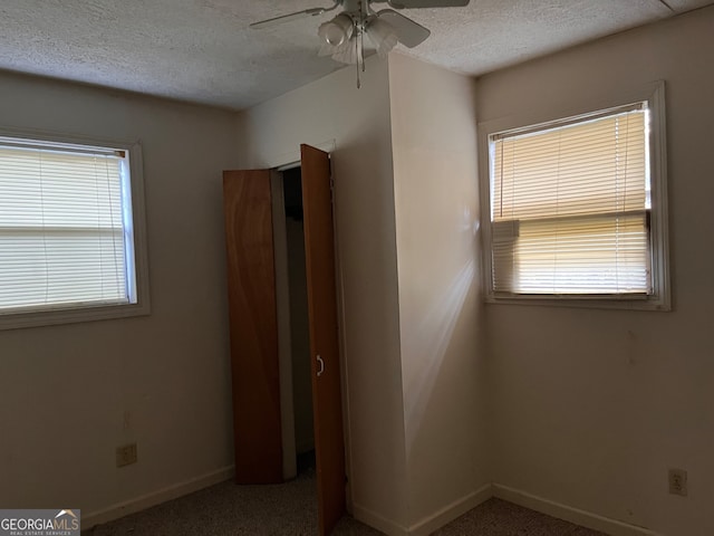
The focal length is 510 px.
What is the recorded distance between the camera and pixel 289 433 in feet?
11.4

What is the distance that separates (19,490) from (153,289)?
1.27 m

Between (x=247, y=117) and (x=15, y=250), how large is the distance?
1.65 meters

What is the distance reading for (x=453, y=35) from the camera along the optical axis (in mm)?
2430

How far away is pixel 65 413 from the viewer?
113 inches

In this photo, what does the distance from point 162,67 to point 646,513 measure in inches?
132

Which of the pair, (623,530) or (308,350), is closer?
(623,530)

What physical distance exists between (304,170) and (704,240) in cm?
193

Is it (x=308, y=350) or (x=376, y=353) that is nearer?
(x=376, y=353)

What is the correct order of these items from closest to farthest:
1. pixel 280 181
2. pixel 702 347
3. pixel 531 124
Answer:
1. pixel 702 347
2. pixel 531 124
3. pixel 280 181

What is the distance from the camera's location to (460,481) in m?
2.92

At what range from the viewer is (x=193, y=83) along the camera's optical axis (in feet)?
9.73

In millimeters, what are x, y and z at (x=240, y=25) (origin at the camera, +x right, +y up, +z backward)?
(-509, 1060, -2232)

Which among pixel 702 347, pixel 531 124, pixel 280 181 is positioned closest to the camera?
pixel 702 347

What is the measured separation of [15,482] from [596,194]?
3400mm

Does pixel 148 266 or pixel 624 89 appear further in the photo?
pixel 148 266

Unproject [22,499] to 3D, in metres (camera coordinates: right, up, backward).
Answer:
(-1.78, -1.23, -2.71)

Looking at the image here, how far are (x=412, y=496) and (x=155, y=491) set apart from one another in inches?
65.0

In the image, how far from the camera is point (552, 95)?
278 cm

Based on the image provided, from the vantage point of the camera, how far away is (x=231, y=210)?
340 cm

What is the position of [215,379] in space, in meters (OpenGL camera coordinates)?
(-0.97, -0.77, -3.53)

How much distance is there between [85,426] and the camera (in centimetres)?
294

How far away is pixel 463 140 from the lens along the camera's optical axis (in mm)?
3021
